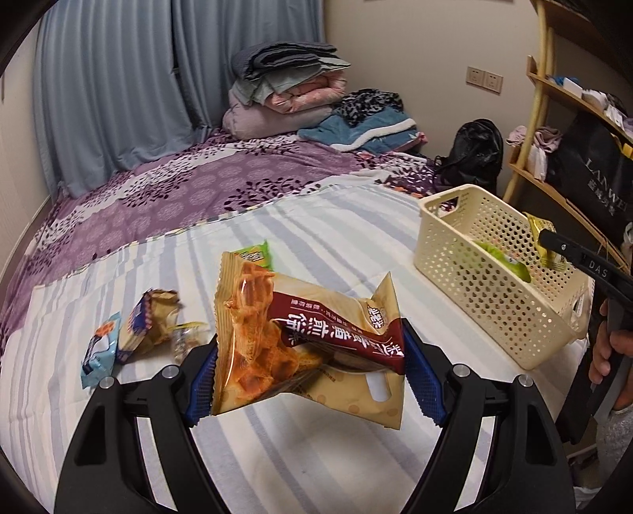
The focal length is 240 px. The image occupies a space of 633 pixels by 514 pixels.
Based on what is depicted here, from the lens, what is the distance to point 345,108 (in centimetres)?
104.4

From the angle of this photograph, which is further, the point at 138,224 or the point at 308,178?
the point at 308,178

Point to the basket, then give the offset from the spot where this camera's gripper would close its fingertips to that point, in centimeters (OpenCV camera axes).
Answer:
(487,277), offset (20.3, -1.3, 10.2)

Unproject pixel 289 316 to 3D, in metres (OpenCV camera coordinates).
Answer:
(-0.009, 0.022, 0.090)

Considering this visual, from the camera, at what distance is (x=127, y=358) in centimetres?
23.6

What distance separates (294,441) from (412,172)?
0.939m

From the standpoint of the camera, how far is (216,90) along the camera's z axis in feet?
3.560

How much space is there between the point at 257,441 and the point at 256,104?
1304 millimetres

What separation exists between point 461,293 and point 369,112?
3.486 feet

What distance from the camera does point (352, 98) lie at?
41.11 inches

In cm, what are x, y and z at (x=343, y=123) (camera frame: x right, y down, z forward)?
(14.8, -67.4, 107.6)

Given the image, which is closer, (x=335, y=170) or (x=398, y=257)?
(x=398, y=257)

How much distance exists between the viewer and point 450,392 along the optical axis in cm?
6.2

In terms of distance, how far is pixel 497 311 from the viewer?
0.230 metres

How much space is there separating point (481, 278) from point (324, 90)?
1.228 metres

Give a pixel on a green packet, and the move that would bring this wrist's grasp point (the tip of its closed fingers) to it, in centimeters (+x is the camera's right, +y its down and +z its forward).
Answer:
(502, 259), offset (22.7, -3.5, 9.8)

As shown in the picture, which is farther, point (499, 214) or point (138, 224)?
point (138, 224)

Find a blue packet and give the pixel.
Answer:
[98,350]

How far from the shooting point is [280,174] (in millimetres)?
830

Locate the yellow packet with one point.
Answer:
(546,256)

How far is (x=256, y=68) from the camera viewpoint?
2.790 feet
